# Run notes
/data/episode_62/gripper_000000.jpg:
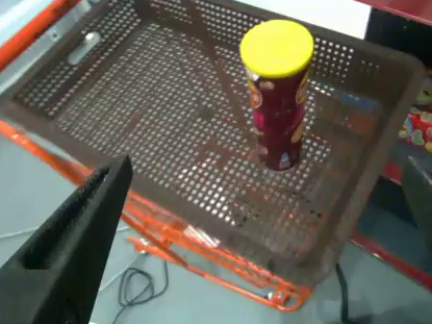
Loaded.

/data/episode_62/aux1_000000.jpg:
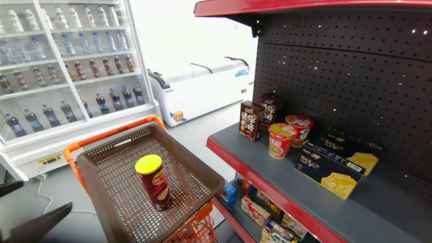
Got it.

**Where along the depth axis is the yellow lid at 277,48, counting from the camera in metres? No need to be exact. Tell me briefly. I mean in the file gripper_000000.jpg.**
About 0.34m.

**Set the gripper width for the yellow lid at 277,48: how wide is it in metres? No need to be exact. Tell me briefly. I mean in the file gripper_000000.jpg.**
Probably around 0.07m.

